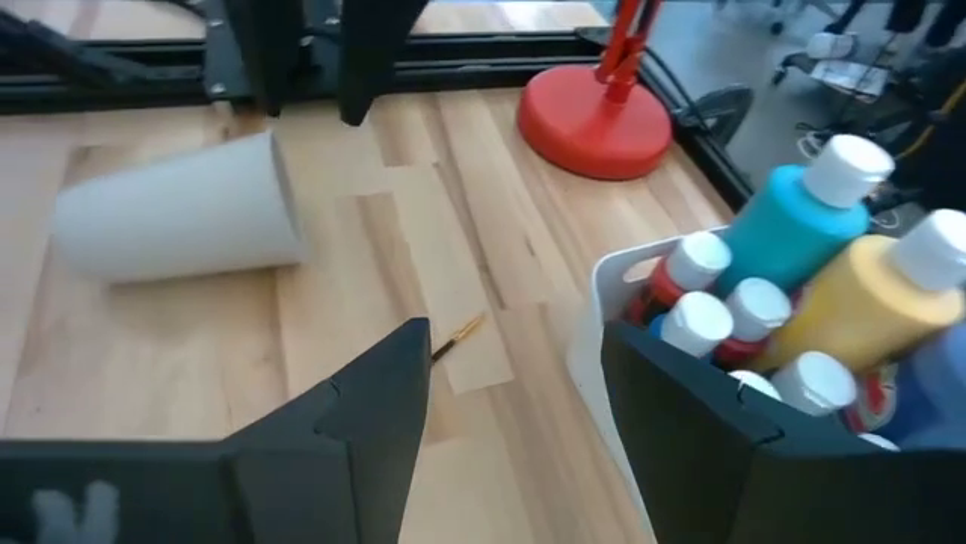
<question>quick check: the teal bottle left or right of the tool tip
(1) left
(2) right</question>
<answer>2</answer>
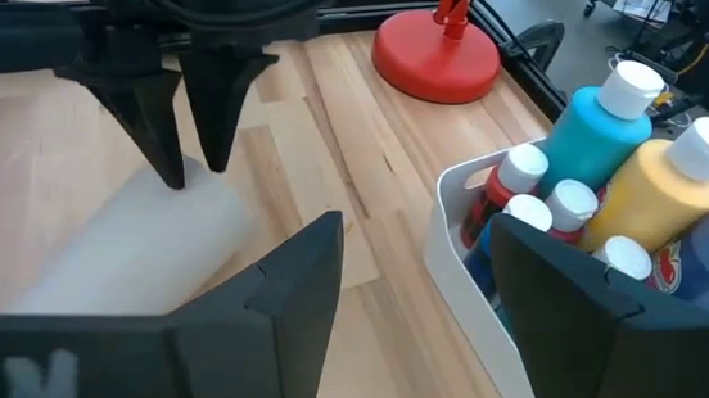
<question>quick check: the teal bottle left or right of the tool tip
(1) left
(2) right</question>
<answer>2</answer>
